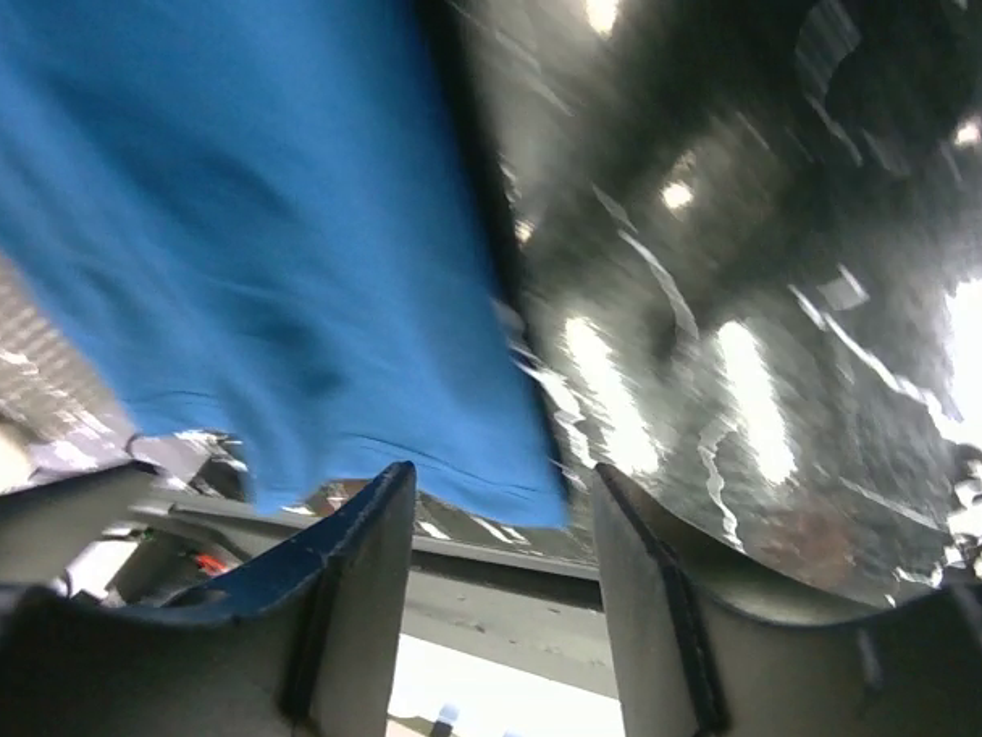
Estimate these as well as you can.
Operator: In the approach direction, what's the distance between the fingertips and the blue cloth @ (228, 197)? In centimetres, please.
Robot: 4.9cm
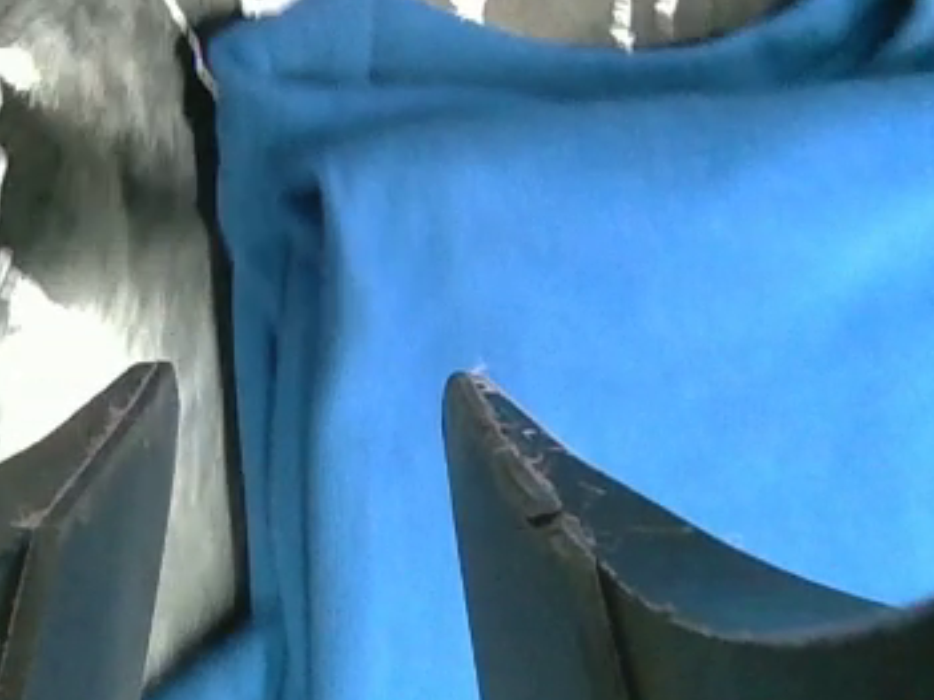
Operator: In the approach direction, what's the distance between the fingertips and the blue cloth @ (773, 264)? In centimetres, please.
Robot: 5.9cm
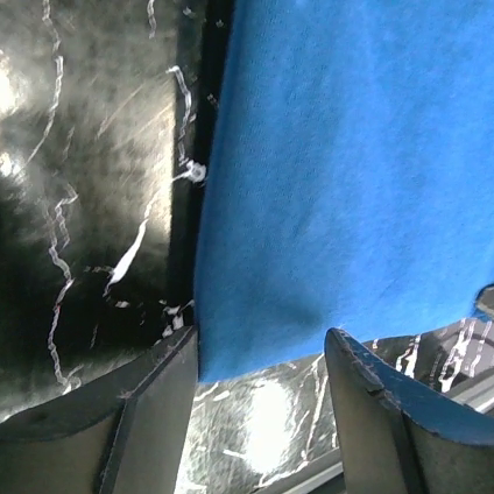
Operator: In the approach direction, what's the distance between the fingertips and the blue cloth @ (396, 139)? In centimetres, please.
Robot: 6.2cm
